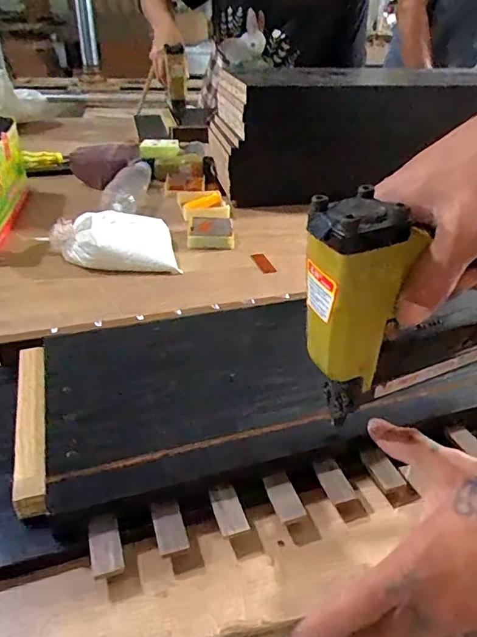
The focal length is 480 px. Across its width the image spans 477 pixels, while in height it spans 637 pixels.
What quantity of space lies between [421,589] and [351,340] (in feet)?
0.437

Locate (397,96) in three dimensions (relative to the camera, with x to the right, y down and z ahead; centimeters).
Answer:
(23.8, -33.1, 71.1)

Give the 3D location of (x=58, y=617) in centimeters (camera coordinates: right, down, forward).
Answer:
(-9.6, 15.8, 25.2)

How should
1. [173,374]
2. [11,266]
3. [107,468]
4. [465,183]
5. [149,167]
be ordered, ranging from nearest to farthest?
[465,183], [107,468], [173,374], [11,266], [149,167]

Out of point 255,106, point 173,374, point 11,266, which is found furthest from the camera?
point 255,106

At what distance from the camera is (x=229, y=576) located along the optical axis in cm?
27.3

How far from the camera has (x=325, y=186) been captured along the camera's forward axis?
77.0cm

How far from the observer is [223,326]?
423 mm

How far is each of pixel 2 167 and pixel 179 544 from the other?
53.8 cm

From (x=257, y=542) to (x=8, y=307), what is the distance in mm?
353

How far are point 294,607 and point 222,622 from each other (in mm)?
40

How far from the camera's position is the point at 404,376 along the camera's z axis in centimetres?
30.2

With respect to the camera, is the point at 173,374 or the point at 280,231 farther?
the point at 280,231

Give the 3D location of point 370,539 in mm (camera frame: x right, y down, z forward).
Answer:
(82, 137, 296)

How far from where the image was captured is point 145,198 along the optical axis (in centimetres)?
77.5

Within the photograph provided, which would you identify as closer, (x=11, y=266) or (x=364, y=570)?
(x=364, y=570)

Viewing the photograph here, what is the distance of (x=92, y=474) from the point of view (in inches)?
11.32

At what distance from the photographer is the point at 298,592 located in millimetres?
267

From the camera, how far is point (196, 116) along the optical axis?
110.2 centimetres

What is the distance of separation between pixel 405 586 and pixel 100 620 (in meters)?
0.161

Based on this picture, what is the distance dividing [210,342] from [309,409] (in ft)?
0.344

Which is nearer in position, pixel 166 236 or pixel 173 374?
pixel 173 374

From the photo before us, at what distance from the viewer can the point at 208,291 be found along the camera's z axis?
1.785 ft
